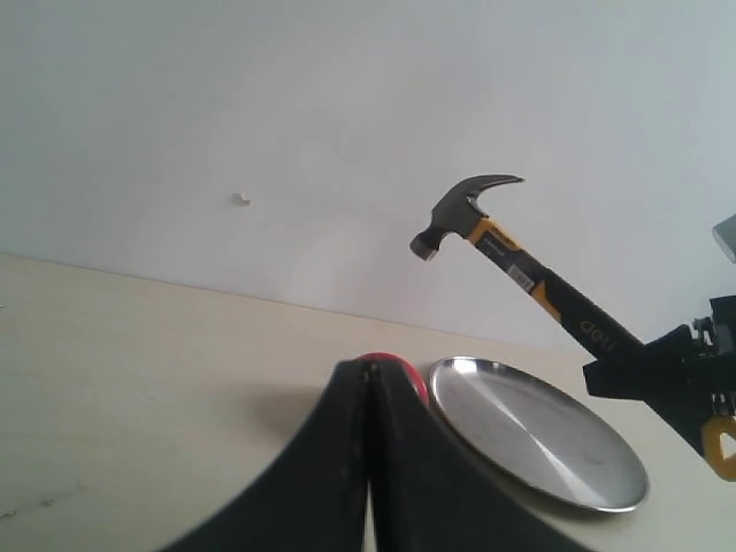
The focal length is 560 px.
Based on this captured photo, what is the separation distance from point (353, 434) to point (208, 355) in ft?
1.73

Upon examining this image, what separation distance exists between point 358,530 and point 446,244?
72.7 cm

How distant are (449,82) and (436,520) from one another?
65.7 cm

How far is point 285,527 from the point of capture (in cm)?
6.2

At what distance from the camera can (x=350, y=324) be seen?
77.1 cm

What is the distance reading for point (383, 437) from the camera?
0.09m

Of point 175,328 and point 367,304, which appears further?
point 367,304

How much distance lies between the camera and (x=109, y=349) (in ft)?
1.76

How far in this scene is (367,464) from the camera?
0.10 m

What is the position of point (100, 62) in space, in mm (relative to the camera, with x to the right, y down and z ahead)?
(-264, -187, 569)

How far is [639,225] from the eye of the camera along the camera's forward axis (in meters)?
0.85

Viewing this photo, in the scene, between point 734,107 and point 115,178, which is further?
point 734,107

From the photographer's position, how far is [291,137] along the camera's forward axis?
2.142ft

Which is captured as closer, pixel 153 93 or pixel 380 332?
pixel 153 93

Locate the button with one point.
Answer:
(416, 382)

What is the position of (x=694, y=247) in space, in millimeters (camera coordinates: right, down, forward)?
(518, -4, 902)

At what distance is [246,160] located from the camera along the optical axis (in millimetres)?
651

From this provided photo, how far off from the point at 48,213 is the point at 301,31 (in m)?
0.34
